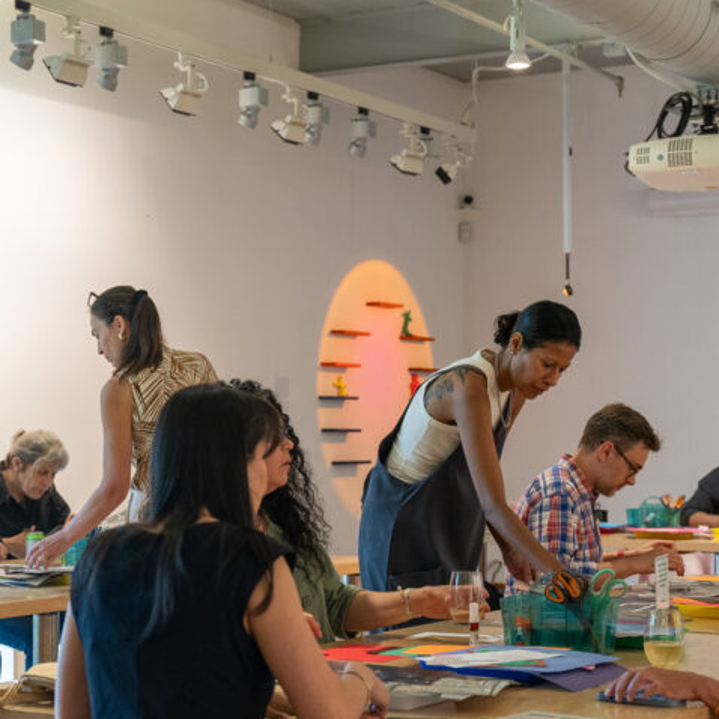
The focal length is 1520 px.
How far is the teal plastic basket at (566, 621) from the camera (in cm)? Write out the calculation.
Opposite edges: (502, 619), (616, 622)
Physical size: about 21.5 cm
Size in the image = sqrt((616 - 502)^2 + (622 - 619)^2) = 114 px
Depth = focal length * physical size / size in the image = 1520 * 21.5 / 114 = 286.7 cm
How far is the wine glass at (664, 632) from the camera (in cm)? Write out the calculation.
Opposite edges: (664, 606), (664, 666)
Physical size: about 10.5 cm
Size in the image = 666 - 606 = 60 px
Depth = focal length * physical size / size in the image = 1520 * 10.5 / 60 = 266.0 cm
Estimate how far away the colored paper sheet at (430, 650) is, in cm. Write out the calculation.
Opposite edges: (382, 653), (469, 645)
Physical size: about 16.3 cm
Size in the image = sqrt((469 - 382)^2 + (653 - 645)^2) = 87 px
Depth = focal length * physical size / size in the image = 1520 * 16.3 / 87 = 284.8 cm
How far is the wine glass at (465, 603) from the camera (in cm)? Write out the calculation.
Opposite edges: (470, 571), (470, 645)
Physical size: about 14.5 cm
Size in the image = 645 - 571 = 74 px
Depth = focal length * physical size / size in the image = 1520 * 14.5 / 74 = 297.8 cm
